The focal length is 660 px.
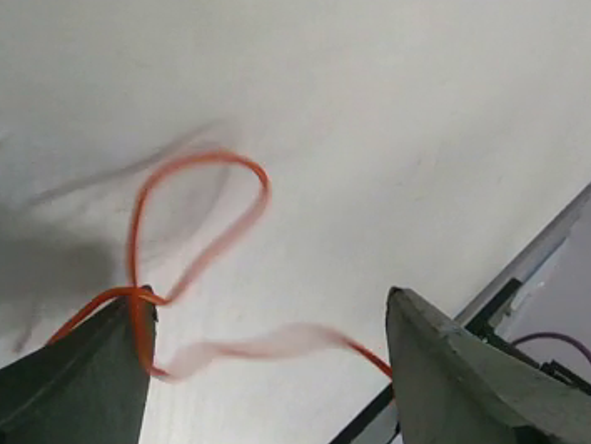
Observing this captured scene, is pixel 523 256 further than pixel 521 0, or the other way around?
pixel 523 256

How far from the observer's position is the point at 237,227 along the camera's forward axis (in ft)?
0.577

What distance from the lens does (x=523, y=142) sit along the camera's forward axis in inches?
14.98

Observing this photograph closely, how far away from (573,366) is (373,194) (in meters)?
0.800

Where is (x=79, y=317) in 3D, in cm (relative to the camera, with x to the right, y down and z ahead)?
(-4.7, 2.1, 14.1)

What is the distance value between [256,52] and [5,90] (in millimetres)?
58

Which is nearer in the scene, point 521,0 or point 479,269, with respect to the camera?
point 521,0

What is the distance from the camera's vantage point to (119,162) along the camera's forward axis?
12.5cm

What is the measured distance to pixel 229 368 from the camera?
225 mm

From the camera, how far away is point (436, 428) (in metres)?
0.104

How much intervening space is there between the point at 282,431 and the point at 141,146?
22.8cm

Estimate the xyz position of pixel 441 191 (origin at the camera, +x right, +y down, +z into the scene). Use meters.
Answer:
(0.067, -0.014, 0.305)

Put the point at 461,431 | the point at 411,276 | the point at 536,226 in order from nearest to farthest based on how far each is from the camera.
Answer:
the point at 461,431
the point at 411,276
the point at 536,226

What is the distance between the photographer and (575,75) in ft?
1.273

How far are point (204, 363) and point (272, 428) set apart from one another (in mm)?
114

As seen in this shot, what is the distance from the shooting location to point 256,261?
0.641 ft

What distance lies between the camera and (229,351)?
21.6 cm

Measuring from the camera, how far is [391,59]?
7.55 inches

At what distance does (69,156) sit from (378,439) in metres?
0.475

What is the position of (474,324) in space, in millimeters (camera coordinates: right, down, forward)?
(163, 93, 598)

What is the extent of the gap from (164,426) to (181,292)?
0.062m

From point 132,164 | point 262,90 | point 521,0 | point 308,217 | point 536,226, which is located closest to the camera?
point 132,164

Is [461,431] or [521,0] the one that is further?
[521,0]
